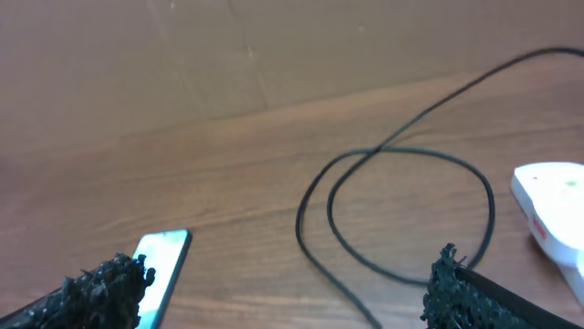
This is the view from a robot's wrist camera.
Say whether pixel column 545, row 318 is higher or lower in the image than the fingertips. lower
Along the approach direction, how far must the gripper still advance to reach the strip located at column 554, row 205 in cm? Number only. 12.0
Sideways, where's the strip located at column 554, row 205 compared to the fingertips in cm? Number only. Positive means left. -20.2
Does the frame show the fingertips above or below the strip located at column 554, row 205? below
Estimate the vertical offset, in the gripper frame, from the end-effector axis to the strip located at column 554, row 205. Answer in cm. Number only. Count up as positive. -5.1
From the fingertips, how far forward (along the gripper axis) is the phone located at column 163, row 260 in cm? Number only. 20.2
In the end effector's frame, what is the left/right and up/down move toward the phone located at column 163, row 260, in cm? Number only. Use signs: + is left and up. [+15.3, -18.4]
